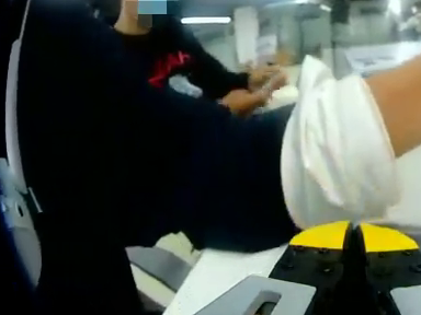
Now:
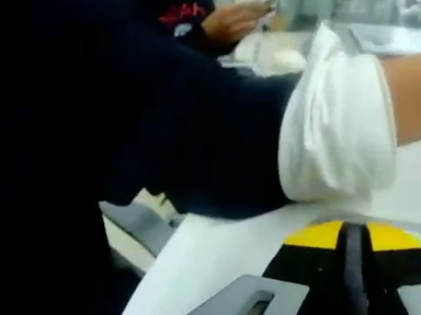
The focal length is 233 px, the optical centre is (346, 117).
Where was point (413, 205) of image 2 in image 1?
out of view
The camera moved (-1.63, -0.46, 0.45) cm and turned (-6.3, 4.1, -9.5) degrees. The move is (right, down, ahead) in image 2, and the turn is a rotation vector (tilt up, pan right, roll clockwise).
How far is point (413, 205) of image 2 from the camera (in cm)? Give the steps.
Same point in image 1: out of view, so can't triangulate
Estimated depth ≈ 21.0 cm
